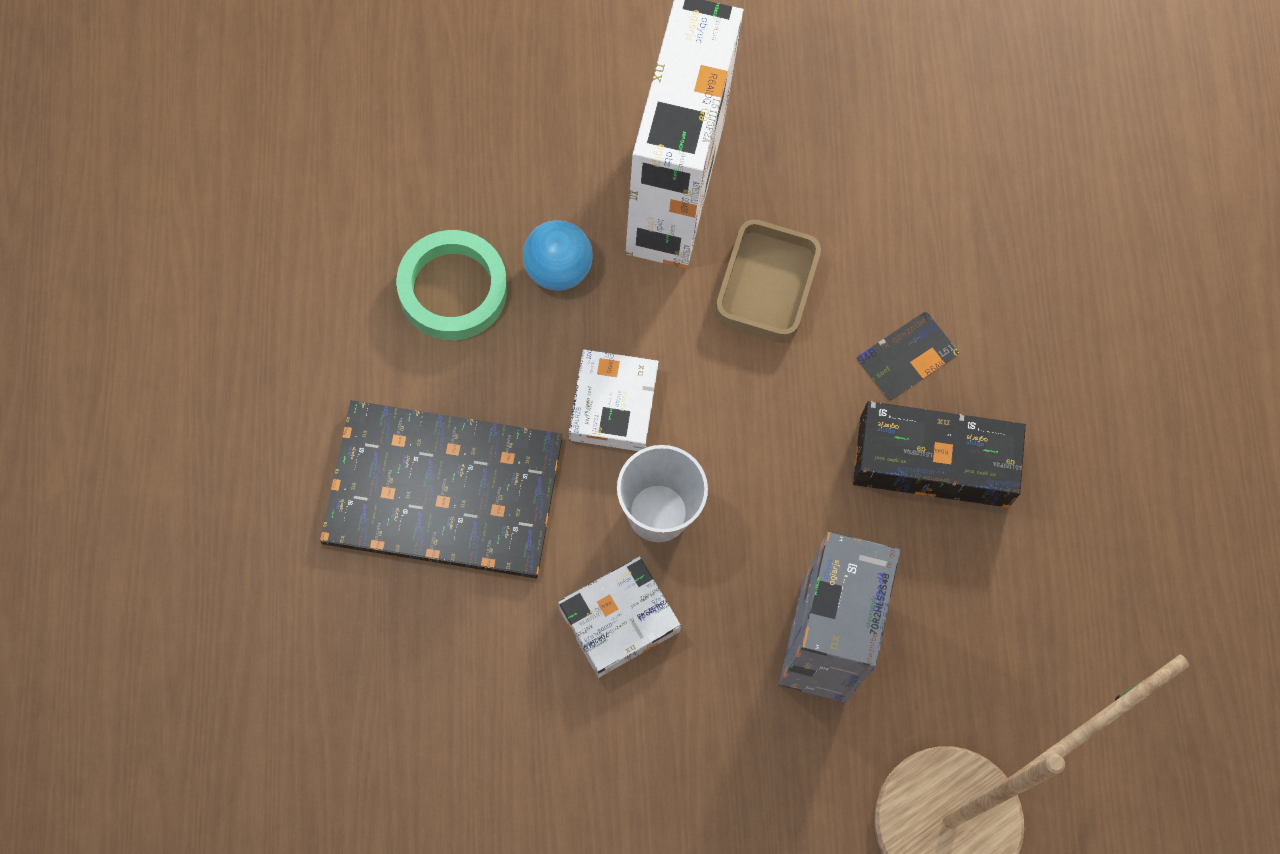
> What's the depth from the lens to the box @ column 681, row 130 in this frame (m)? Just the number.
1.60
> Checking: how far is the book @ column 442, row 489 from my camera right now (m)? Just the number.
1.70
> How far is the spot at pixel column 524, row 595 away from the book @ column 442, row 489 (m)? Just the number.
0.12
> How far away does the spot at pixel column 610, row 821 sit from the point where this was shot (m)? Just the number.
1.63
